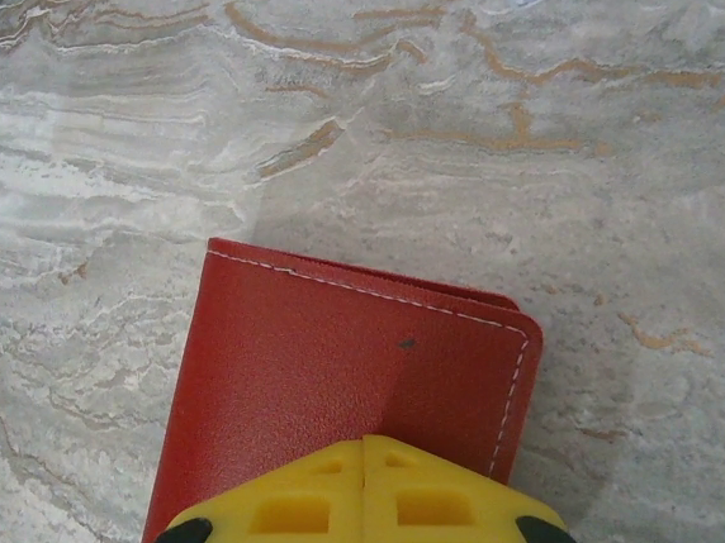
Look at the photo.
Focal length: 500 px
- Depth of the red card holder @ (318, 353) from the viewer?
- 10.1 centimetres
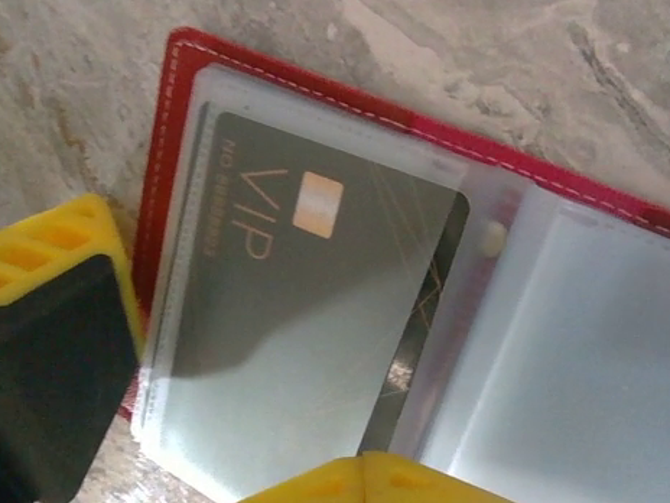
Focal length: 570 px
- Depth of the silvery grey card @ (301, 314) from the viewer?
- 11.5 centimetres
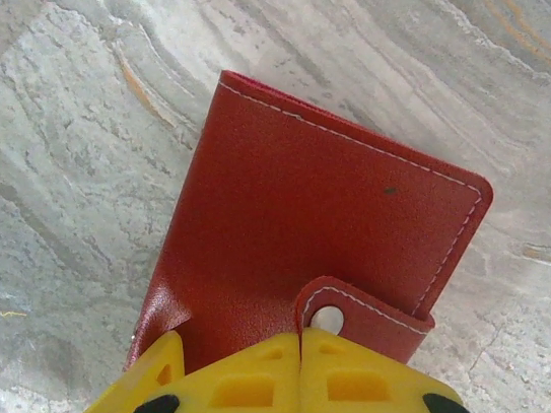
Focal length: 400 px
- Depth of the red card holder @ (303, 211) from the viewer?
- 10.5 centimetres
